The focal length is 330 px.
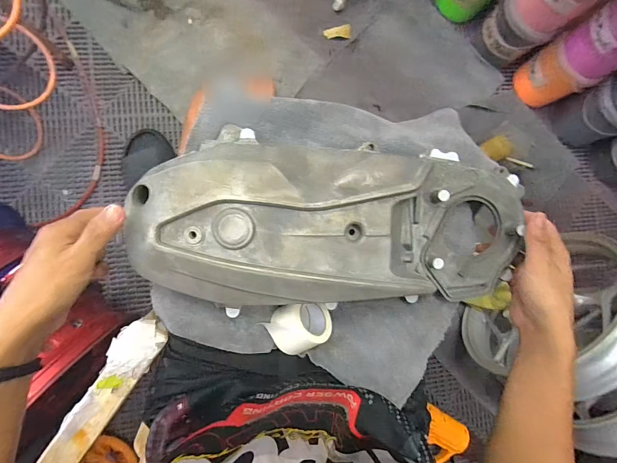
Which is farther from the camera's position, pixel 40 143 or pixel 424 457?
pixel 40 143

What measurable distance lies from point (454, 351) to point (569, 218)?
55.0 centimetres

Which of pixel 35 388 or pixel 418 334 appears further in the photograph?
pixel 35 388

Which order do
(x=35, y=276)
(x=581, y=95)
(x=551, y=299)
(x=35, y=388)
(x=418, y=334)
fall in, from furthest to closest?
(x=581, y=95) > (x=35, y=388) > (x=418, y=334) > (x=551, y=299) > (x=35, y=276)

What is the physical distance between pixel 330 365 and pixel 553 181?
0.961 m

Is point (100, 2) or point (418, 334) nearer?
point (418, 334)

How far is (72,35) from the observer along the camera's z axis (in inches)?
31.30

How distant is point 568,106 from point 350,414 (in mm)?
1063

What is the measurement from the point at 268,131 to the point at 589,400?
809 millimetres

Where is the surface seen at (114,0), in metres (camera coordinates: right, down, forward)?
(-0.479, -0.571, 0.815)

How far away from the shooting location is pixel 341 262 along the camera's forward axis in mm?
327

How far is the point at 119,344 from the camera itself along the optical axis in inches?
14.71

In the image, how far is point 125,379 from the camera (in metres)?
0.372

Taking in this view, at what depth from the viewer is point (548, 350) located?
0.340 m

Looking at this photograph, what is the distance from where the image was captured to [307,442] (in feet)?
0.847

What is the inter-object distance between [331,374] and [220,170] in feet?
0.882

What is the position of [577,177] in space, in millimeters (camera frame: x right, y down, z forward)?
(790, -158, 968)

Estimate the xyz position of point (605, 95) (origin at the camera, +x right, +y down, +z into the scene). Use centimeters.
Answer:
(75.0, -34.4, 83.1)

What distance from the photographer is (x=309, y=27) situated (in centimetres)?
90.8

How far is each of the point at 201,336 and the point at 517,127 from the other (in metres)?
1.035

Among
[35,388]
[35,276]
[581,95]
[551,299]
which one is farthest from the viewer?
[581,95]

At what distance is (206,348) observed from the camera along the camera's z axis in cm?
37.5

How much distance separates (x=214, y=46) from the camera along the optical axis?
0.841 metres
